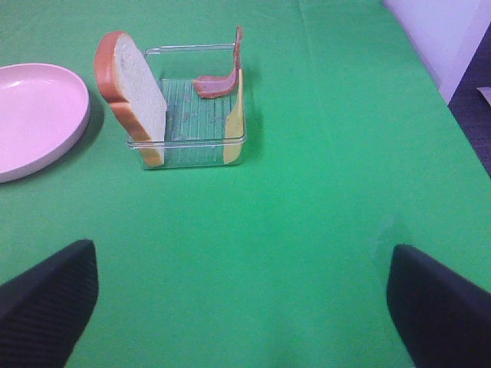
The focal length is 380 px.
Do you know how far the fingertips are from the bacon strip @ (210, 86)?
44.9 cm.
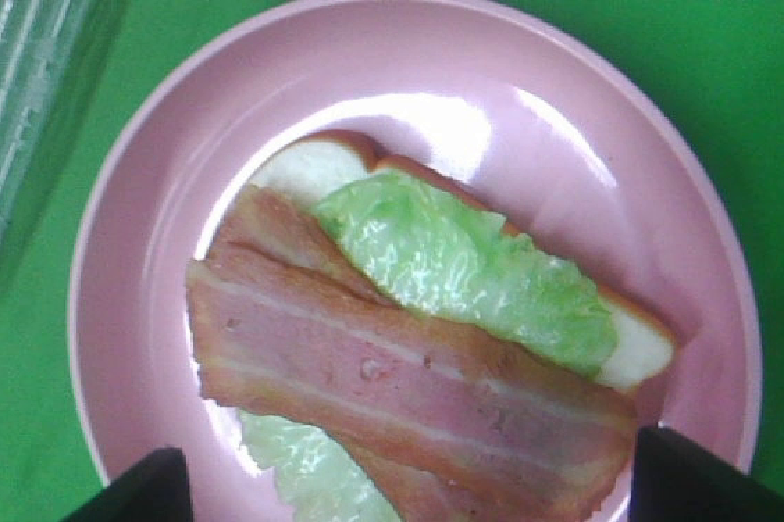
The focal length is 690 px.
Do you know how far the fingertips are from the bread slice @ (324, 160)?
10.9 cm.
